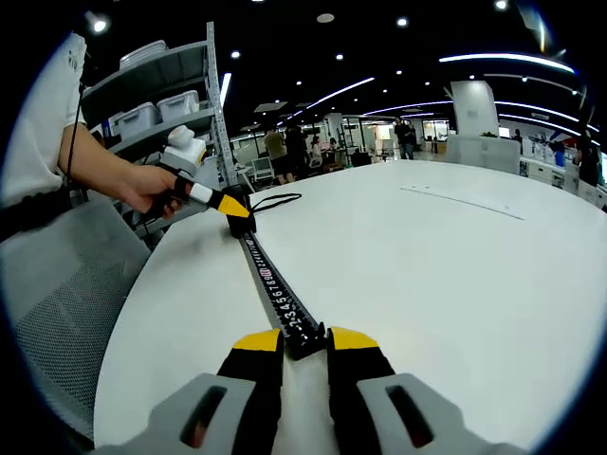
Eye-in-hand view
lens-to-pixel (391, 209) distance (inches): 12.5
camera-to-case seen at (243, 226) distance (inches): 12.3
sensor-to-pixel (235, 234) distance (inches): 12.7
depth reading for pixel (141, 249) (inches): 13.3
